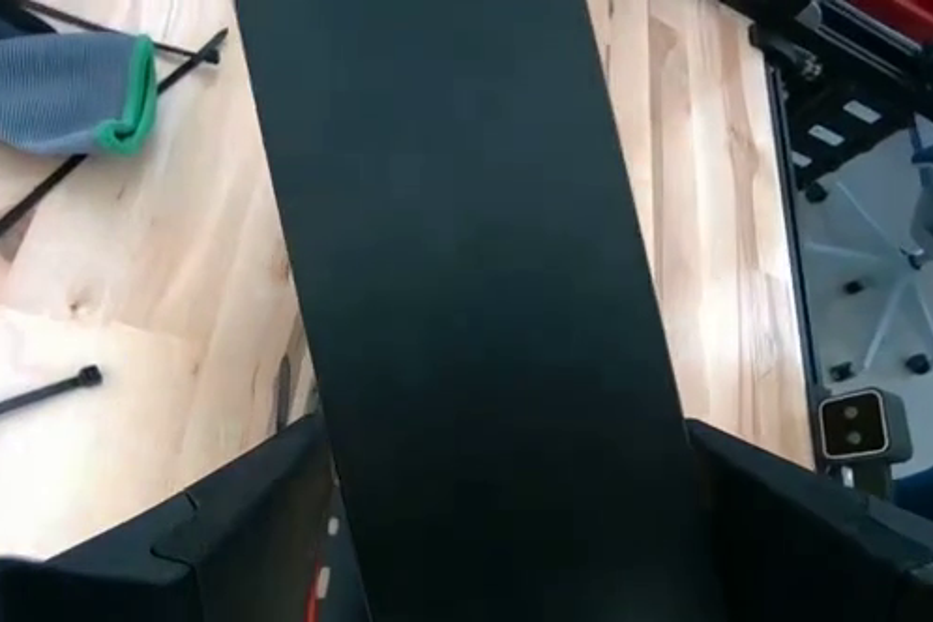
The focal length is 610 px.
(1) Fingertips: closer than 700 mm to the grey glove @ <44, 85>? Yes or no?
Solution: yes
